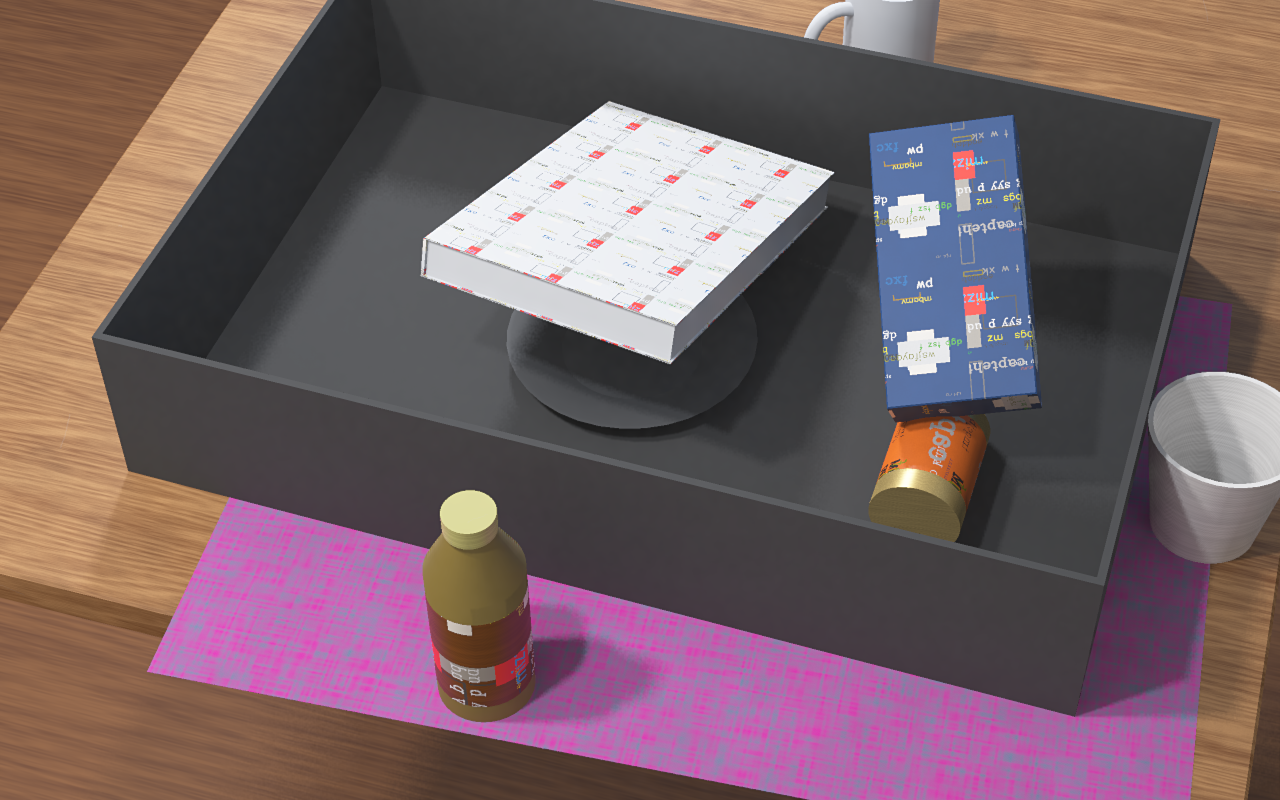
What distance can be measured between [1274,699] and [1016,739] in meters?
1.041

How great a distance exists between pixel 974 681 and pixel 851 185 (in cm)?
43.3

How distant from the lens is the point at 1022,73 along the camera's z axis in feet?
5.487

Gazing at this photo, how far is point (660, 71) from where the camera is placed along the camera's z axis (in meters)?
1.569

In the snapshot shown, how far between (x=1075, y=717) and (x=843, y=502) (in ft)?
0.657

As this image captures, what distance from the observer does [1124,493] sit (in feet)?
4.055

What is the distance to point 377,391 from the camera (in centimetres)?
145.6

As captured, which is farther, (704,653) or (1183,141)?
(1183,141)

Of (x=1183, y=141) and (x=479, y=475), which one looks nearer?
(x=479, y=475)

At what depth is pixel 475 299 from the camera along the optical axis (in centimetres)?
151.3

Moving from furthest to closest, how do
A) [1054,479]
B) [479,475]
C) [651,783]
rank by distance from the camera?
[651,783] → [1054,479] → [479,475]

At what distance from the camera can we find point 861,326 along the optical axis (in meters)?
1.491

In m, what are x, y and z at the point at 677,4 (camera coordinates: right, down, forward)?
(0.029, -0.304, 1.735)

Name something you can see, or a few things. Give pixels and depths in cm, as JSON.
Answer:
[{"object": "box", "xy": [954, 270], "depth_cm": 134.9}, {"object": "cup", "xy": [1215, 447], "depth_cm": 137.5}]

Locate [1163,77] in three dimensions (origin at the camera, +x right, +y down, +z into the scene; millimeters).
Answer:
(387, -238, 1667)

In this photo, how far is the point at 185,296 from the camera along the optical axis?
1.428 metres

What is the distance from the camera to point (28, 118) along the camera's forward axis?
9.354 ft

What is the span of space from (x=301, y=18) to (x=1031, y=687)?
2.635ft
